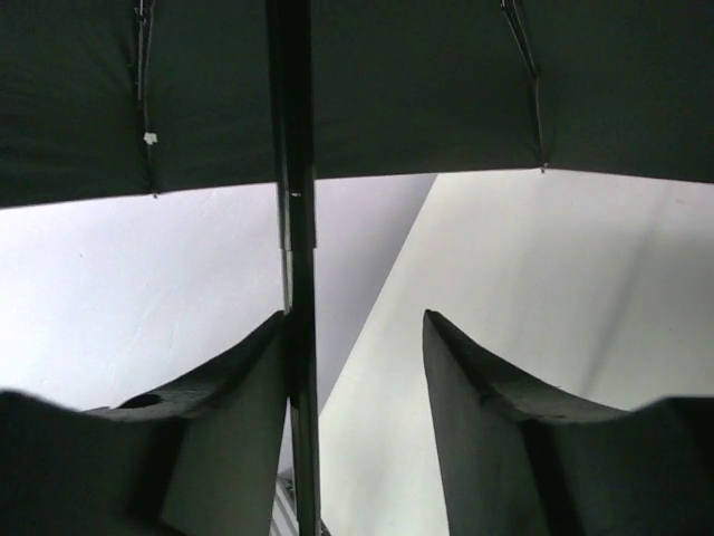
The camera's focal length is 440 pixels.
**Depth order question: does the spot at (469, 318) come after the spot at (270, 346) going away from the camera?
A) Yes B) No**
A)

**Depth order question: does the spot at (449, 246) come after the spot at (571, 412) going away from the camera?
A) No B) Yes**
B)

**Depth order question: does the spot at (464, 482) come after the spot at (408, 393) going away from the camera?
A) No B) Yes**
A)

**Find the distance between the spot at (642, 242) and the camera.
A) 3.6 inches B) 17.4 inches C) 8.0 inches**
B)

